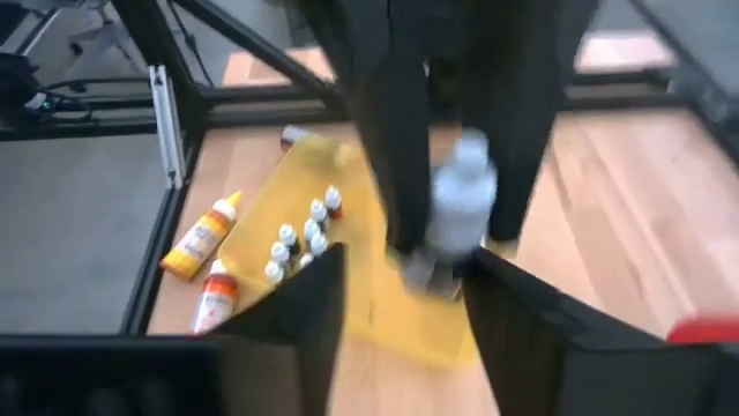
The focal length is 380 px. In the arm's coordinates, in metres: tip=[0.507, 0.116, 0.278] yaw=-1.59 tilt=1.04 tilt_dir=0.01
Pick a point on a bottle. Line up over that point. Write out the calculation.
Bottle: pixel (460, 208)
Going straight down, the gripper lands at: (404, 269)
Error right in the image ≈ 0.012 m
Error up in the image ≈ -0.001 m
Image right, in the arm's axes = (cos(yaw), sin(yaw)) = (cos(-1.59), sin(-1.59)) = (-0.019, -1.000)
Image up, in the arm's axes = (-sin(yaw), cos(yaw)) = (1.000, -0.019)
Move = error right × image right + error up × image up = 0.012 × (-0.019, -1.000) + (-0.001) × (1.000, -0.019) = (-0.001, -0.012) m
Goal = tip + move = (0.507, 0.116) + (-0.001, -0.012) = (0.506, 0.104) m
Length of the move = √((-0.001)² + (-0.012)²) = 0.012 m
Lined up to begin with (within 0.02 m)? 0.012 < 0.02, so yes
